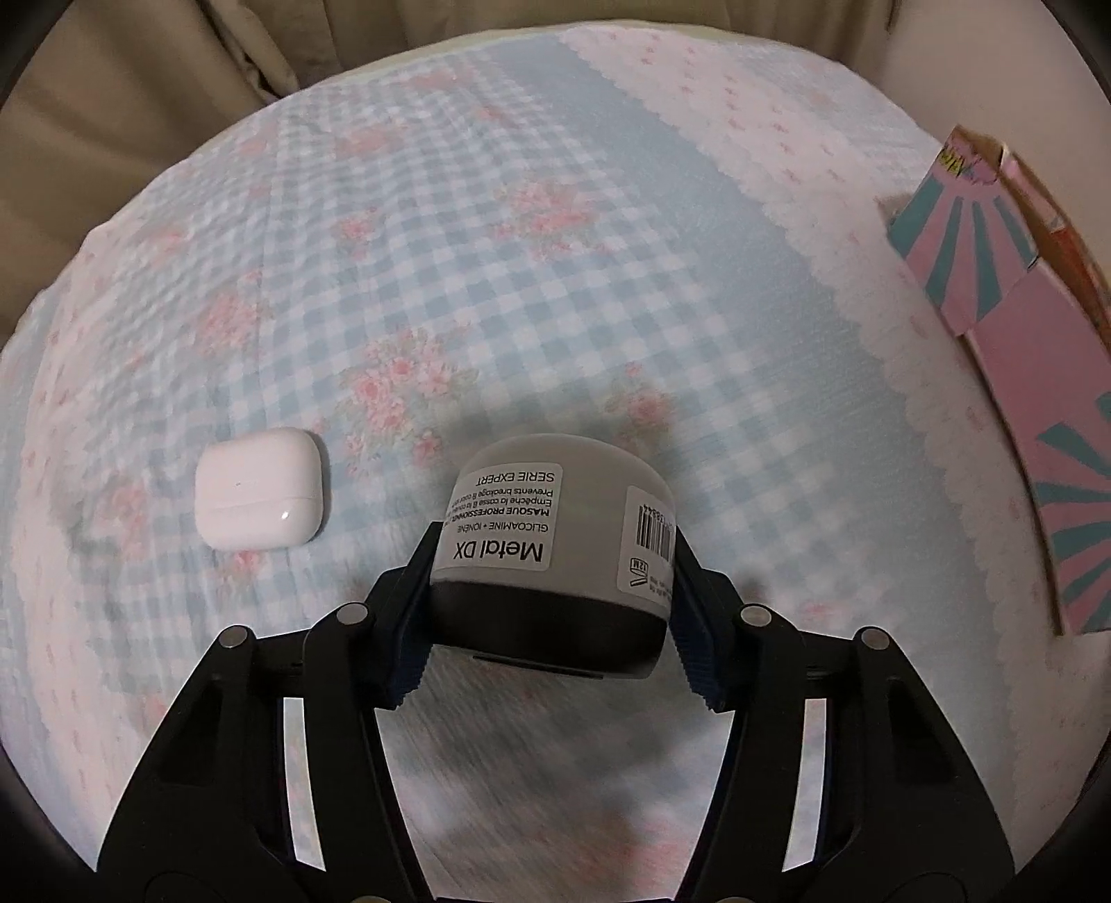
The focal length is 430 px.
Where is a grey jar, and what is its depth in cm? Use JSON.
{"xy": [556, 535], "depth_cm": 7.8}
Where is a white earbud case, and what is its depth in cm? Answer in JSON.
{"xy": [259, 497], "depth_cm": 12.7}
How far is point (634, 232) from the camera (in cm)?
18.6
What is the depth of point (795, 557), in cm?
13.1
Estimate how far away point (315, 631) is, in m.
0.064
